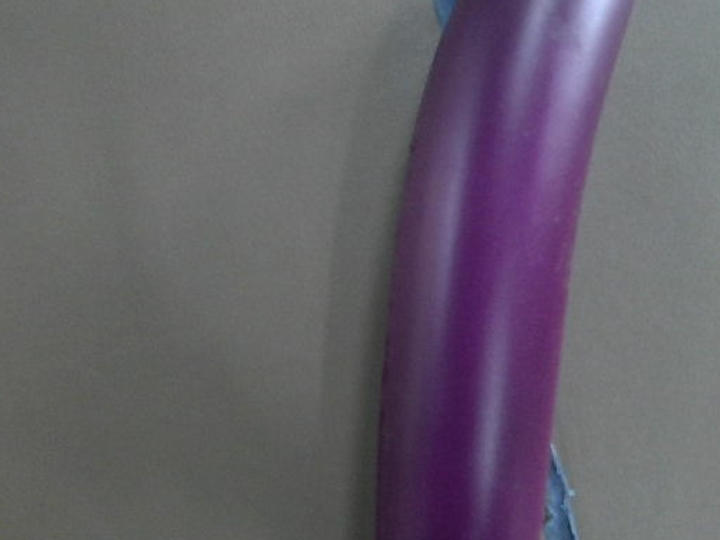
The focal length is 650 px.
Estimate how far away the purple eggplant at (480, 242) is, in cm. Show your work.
True size ≈ 4.1 cm
Endpoints: (399, 228), (569, 258)
Apparent size = √((569 − 399)² + (258 − 228)²) = 173 px
Distance from the camera = focal length × true size / apparent size = 650 × 4.1 / 173 = 15.4 cm
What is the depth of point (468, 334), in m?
0.14
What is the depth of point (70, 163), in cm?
18.1
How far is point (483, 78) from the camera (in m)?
0.15
